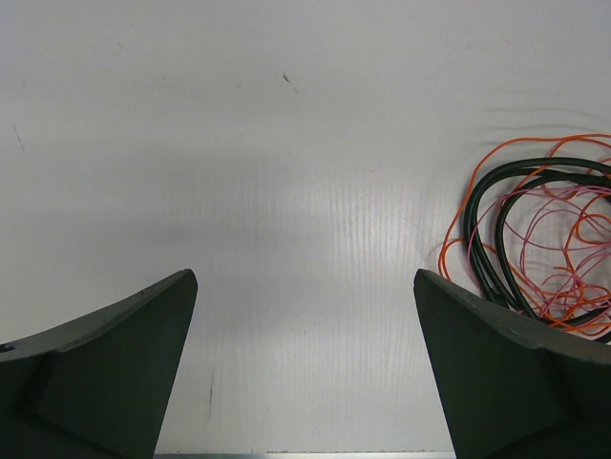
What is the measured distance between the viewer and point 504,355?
3.25 inches

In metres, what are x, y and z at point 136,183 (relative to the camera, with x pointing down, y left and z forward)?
(-0.036, 0.117, 0.255)

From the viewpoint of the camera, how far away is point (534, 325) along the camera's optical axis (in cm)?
9.0

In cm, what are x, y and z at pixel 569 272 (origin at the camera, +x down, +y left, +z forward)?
(2.8, -19.9, 28.1)

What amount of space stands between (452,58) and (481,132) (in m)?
0.057

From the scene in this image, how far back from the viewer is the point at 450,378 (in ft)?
0.373

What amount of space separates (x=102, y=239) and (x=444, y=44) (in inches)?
10.88

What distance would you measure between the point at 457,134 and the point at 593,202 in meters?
0.118

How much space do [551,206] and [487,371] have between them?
24.0cm

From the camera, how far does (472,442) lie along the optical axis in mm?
99

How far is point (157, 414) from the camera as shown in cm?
11.4

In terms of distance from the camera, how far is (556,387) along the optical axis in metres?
0.065

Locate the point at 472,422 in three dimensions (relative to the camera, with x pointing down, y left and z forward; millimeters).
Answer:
(50, -44, 99)

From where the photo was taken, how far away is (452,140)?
269 millimetres

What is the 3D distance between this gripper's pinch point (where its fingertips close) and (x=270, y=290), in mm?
121

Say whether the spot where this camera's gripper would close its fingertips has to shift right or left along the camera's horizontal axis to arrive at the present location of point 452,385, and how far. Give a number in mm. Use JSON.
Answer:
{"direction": "right", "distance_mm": 46}

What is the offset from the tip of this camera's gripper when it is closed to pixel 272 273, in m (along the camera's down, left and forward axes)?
(0.010, 0.023, 0.116)

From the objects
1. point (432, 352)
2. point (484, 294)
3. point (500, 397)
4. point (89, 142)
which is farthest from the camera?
point (484, 294)

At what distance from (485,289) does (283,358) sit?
155 millimetres

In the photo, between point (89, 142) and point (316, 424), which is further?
point (316, 424)

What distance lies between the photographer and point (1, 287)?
0.253 m

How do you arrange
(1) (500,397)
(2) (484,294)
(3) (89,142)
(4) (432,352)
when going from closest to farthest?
(1) (500,397), (4) (432,352), (3) (89,142), (2) (484,294)

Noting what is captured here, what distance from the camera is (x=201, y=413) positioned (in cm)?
26.8

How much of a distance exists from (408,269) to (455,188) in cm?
6.8

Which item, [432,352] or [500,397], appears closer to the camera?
[500,397]

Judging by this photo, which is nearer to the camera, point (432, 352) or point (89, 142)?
point (432, 352)

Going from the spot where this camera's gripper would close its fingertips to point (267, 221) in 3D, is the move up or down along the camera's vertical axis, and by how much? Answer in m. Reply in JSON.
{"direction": "up", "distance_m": 0.027}
